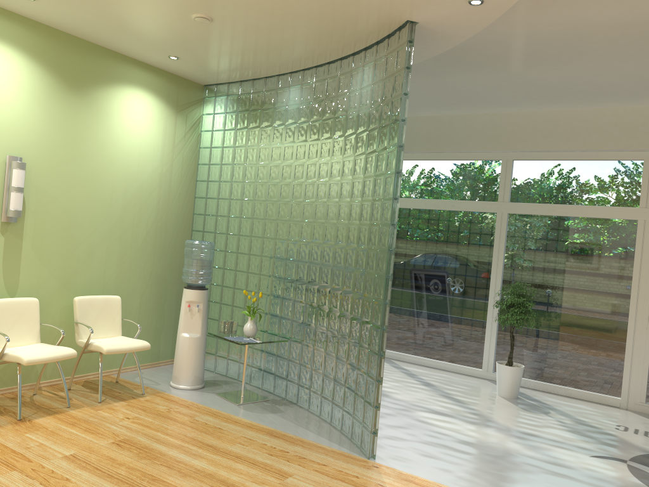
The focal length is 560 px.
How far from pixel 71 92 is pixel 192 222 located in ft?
6.60

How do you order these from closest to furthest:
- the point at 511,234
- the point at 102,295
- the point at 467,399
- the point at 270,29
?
the point at 270,29, the point at 102,295, the point at 467,399, the point at 511,234

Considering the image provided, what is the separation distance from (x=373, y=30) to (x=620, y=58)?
2309mm

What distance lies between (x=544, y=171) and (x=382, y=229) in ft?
12.1

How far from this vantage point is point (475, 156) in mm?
7620

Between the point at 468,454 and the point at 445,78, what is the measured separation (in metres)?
3.83

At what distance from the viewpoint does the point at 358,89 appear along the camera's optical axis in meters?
5.01

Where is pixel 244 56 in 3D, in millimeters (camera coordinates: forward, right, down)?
(5501, -778, -1827)

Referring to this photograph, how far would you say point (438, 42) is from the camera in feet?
15.3

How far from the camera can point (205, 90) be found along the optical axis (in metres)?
6.75

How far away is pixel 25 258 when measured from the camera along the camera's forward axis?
201 inches

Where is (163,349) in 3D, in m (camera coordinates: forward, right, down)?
(6.57, -1.88, 1.23)

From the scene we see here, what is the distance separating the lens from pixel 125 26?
495 centimetres

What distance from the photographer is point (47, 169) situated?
17.1 ft

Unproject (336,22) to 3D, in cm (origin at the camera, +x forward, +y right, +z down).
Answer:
(442, 10, -174)

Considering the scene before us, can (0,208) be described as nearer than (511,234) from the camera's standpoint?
Yes

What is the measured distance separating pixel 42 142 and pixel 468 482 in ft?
15.2

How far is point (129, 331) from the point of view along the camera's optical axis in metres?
6.14

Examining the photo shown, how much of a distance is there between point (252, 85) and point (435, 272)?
3.58 metres

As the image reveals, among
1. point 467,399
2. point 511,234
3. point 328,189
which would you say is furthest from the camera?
point 511,234

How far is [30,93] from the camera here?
5.03 m

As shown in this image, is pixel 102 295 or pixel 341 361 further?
pixel 102 295

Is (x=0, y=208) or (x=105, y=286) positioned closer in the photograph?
(x=0, y=208)
